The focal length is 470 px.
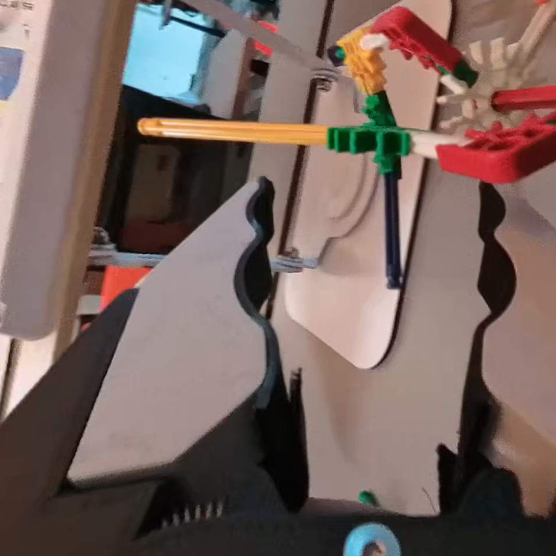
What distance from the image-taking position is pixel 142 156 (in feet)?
4.224

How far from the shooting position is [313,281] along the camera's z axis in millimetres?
352

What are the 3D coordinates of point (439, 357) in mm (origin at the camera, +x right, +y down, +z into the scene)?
(76, 37, 213)

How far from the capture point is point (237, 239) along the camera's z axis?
0.107 m

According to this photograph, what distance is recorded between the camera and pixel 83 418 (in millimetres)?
77

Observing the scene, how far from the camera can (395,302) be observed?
0.819 feet

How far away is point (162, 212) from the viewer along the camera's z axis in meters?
1.365

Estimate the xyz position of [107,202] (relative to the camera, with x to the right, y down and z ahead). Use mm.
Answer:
(-379, -184, 1194)

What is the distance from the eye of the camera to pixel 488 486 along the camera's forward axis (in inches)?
2.26

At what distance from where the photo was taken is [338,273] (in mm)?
316

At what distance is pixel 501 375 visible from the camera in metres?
0.069

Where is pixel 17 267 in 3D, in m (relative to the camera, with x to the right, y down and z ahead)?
(-0.104, -0.007, 0.224)
